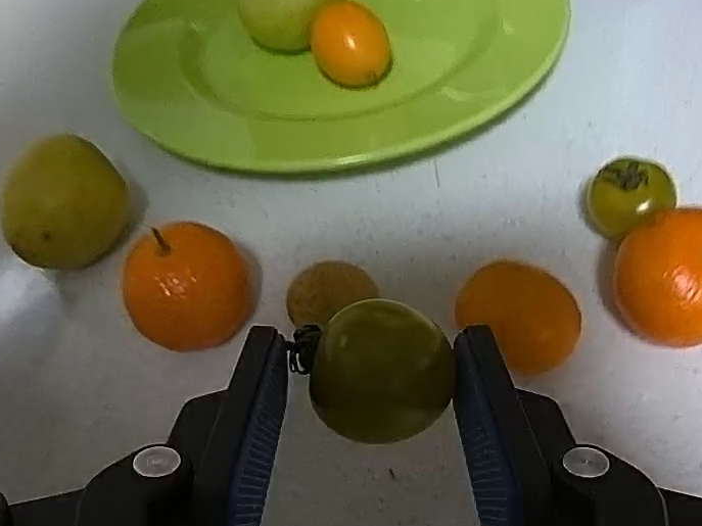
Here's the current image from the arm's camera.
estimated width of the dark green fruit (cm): 2.9
